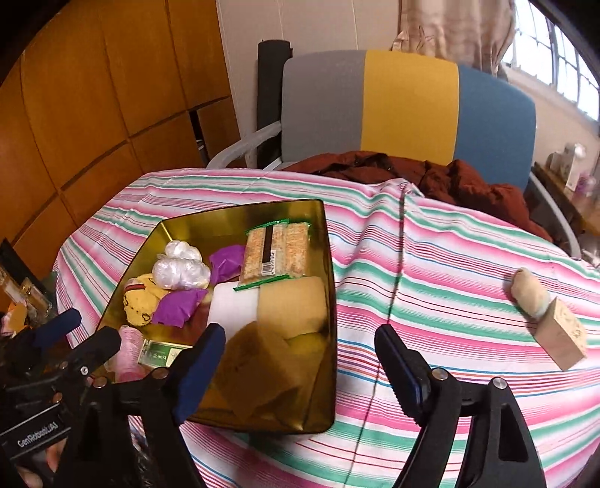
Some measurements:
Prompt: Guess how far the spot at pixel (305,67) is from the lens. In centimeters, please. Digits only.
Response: 73.1

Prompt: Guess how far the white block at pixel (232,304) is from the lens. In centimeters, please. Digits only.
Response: 23.8

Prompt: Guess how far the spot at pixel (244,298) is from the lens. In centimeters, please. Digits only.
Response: 24.2

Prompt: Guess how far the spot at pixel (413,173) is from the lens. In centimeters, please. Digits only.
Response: 67.4

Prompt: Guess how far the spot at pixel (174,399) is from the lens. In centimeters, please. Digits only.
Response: 6.1

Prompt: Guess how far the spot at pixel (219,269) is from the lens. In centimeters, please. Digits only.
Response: 27.5

